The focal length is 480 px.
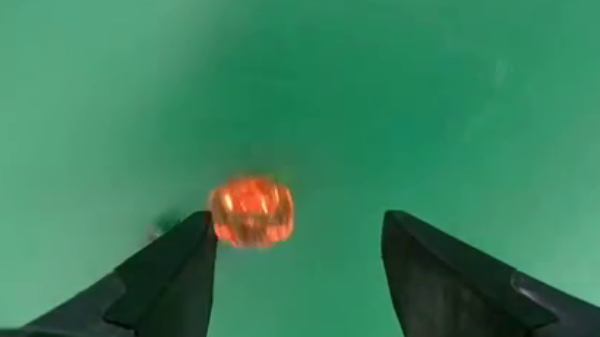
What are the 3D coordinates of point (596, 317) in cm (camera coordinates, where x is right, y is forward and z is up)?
(3.8, 6.5, -1.9)

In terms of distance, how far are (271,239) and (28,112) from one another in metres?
0.075

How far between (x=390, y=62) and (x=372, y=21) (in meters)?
0.011

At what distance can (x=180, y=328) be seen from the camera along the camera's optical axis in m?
0.076

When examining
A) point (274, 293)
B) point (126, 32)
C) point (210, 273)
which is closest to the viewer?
point (210, 273)

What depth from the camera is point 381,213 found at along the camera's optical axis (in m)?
0.134

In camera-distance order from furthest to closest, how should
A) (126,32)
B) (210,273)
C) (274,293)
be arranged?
(274,293) → (126,32) → (210,273)

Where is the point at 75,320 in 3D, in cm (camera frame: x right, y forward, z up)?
(-2.9, 5.9, -2.0)

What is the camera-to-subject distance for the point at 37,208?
13.0 centimetres

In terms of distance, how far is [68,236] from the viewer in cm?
13.2

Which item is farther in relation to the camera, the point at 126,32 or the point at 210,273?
the point at 126,32

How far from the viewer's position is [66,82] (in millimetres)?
119

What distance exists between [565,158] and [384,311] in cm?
6.4

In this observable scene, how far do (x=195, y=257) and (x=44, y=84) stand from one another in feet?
0.237

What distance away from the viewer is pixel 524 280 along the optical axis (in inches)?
2.96

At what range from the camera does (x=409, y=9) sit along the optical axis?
11.7 centimetres

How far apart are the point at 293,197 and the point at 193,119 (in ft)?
0.114

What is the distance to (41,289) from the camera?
13.7 cm

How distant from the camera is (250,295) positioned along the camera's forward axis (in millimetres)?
143

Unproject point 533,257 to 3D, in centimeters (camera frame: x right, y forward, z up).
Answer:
(6.4, 13.7, -2.4)

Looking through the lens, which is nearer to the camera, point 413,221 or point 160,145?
point 413,221

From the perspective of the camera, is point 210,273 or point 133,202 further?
point 133,202

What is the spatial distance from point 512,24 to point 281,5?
5.6cm
